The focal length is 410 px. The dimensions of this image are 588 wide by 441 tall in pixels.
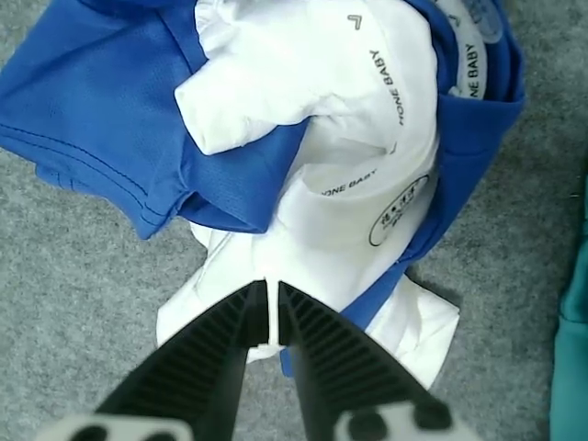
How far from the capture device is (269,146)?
6.16 inches

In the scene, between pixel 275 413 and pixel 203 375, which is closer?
pixel 203 375

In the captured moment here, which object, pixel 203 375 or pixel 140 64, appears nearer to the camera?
pixel 203 375

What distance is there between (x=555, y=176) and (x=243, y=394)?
20.7 centimetres

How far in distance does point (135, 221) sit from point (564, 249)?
0.22 m

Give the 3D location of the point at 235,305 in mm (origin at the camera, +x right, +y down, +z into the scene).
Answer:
(-16, 24, 117)

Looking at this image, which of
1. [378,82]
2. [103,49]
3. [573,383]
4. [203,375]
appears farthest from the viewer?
[573,383]

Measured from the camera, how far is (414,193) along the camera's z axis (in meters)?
0.15

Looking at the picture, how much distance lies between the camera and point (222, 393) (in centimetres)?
9.1

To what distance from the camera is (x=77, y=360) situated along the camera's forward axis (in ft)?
0.82

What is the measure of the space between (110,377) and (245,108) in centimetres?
19.3

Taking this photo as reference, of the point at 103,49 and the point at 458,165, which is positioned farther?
the point at 103,49

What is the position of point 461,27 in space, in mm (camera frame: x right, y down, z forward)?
(57, -66, 141)

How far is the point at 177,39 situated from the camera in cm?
18.2

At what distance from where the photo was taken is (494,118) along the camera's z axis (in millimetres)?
142

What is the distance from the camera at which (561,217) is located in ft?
0.70

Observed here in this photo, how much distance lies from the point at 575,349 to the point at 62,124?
0.28 m

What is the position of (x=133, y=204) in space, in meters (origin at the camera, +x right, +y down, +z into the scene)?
(-0.076, -0.008, 0.198)

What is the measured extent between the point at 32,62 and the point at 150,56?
0.149ft

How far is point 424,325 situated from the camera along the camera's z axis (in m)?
0.21

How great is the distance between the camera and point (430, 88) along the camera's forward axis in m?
0.13

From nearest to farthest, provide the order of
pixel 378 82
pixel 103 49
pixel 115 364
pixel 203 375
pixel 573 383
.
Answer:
pixel 203 375, pixel 378 82, pixel 103 49, pixel 573 383, pixel 115 364
